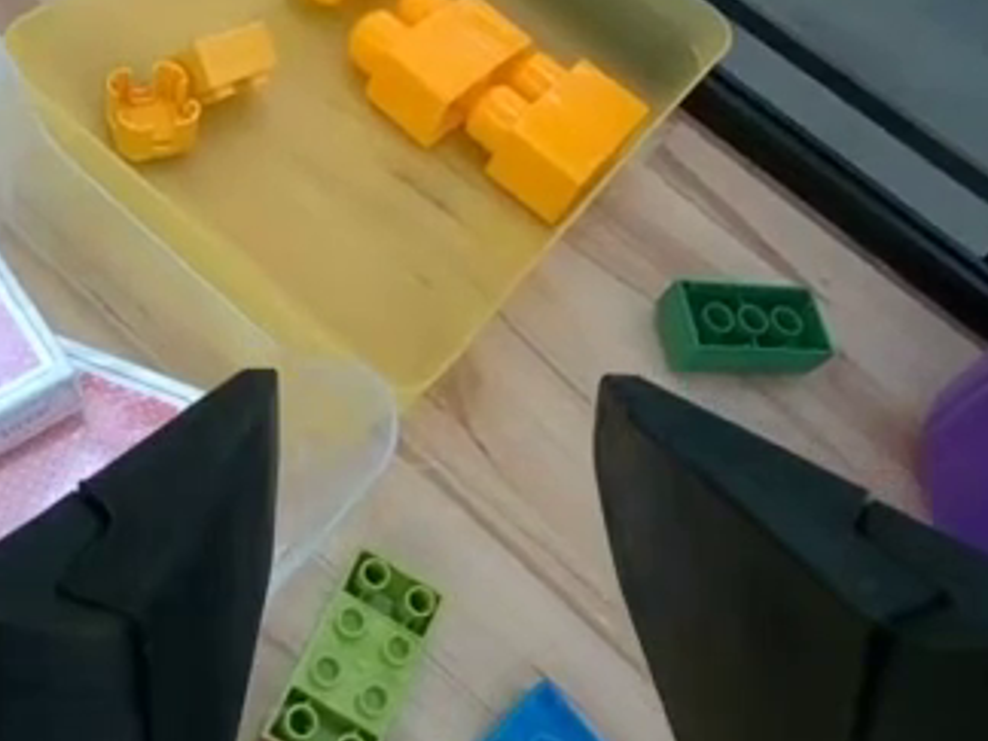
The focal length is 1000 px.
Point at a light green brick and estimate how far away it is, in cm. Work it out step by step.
Location: (355, 666)
Opposite edges: (305, 645), (404, 692)
Apparent span = √((404 − 305)² + (692 − 645)²) = 110 px
Real span ≈ 3.2 cm
Depth = focal length × real span ÷ apparent span = 1000 × 3.2 ÷ 110 = 29.1 cm
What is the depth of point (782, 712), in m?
0.069
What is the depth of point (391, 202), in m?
0.419
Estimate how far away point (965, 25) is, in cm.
217.9
